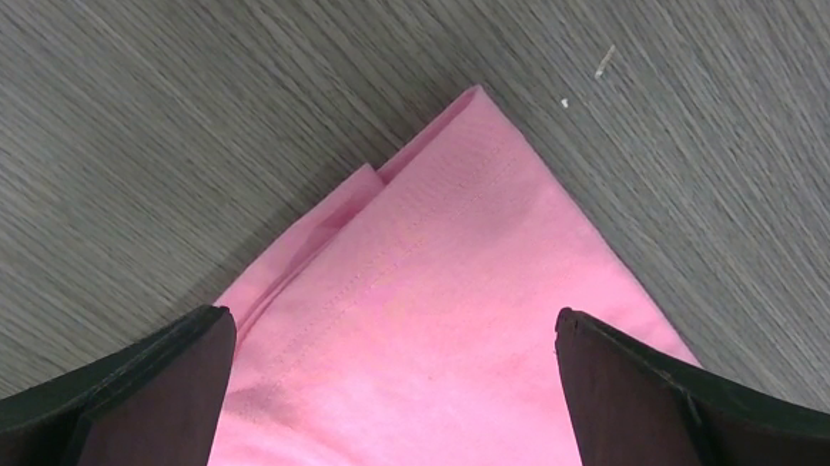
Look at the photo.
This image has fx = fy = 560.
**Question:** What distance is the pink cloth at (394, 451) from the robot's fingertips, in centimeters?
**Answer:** about 8.8 cm

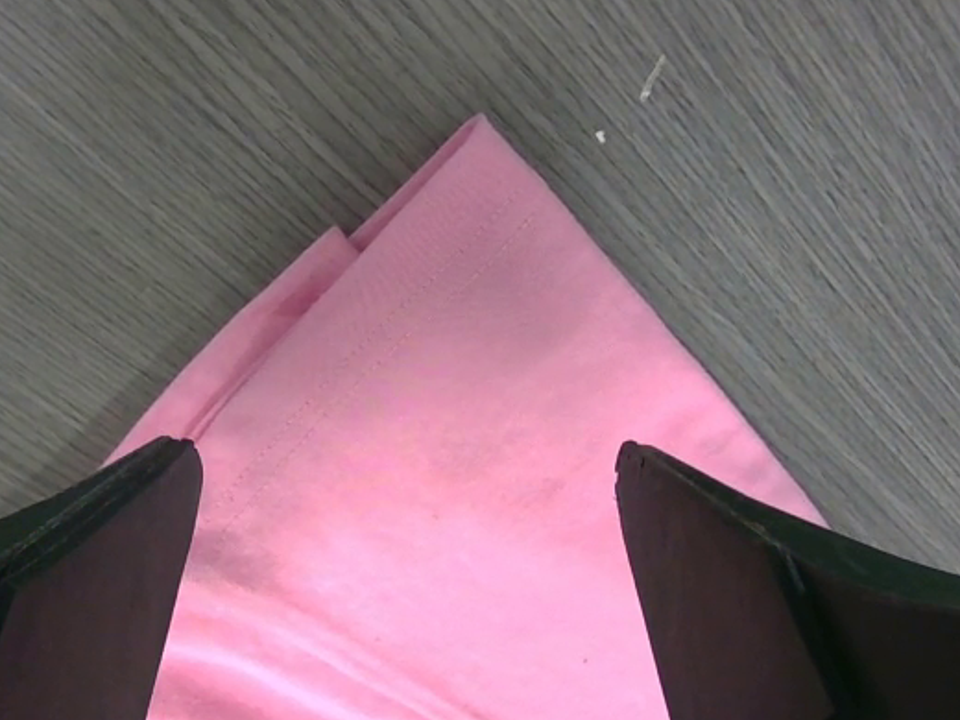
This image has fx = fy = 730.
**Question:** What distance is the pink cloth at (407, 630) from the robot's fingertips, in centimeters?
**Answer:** about 8.7 cm

